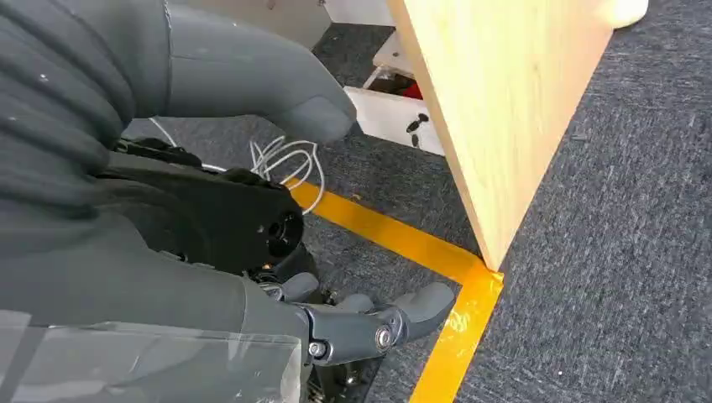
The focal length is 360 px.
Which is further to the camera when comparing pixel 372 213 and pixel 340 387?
pixel 372 213

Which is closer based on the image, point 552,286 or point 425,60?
point 425,60

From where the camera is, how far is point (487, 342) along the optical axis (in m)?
0.59

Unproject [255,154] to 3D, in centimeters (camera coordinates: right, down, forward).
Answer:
(-28.7, -14.2, 103.2)

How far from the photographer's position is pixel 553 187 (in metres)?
0.67

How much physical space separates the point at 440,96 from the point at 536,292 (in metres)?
0.46

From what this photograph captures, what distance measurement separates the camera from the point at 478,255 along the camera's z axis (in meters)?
0.67

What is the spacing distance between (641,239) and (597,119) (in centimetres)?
26.1

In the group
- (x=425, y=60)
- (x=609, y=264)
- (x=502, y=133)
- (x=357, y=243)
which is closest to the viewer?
(x=425, y=60)

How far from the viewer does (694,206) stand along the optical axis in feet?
1.90

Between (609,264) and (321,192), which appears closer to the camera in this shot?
(609,264)

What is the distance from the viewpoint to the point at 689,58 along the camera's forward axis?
71.4 centimetres

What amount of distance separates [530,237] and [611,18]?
50.4cm

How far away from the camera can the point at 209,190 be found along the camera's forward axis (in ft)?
0.91

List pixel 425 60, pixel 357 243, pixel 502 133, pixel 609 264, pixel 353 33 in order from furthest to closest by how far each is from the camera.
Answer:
pixel 353 33
pixel 357 243
pixel 609 264
pixel 502 133
pixel 425 60

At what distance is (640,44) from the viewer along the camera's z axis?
0.77 meters

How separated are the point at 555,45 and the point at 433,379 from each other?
53.3cm

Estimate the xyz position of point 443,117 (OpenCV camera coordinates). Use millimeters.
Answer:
(72, -71, 301)

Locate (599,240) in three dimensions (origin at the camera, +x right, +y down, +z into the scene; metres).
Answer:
(0.405, 0.061, 0.602)

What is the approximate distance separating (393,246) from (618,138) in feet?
1.55

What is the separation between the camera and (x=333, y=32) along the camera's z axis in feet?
4.05

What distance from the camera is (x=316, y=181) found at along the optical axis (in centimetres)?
90.5

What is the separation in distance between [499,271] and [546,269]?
0.246 feet
